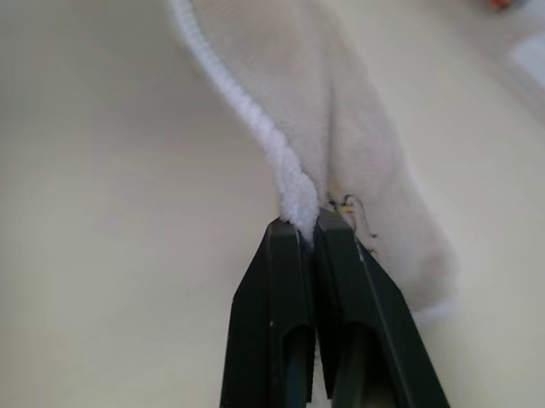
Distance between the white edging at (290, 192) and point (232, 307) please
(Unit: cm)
Approx. 3.5cm
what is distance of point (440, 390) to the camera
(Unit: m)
Approx. 0.055m
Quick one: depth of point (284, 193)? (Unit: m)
Approx. 0.089m
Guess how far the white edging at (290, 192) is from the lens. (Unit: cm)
Approx. 8.8cm
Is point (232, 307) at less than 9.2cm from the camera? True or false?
True
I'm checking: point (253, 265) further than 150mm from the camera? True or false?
False
